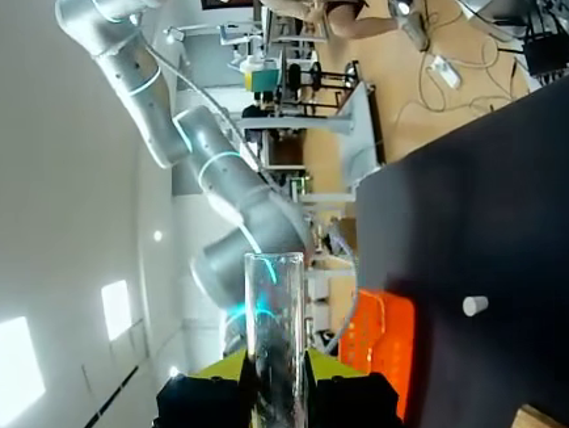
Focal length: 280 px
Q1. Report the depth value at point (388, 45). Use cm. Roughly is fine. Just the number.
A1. 172

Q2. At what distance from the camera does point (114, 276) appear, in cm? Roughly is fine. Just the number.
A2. 277

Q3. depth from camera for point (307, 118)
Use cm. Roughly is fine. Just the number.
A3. 238

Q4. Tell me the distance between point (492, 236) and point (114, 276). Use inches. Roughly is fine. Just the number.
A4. 135

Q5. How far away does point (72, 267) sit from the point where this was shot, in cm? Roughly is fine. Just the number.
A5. 194

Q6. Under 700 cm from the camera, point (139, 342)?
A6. yes

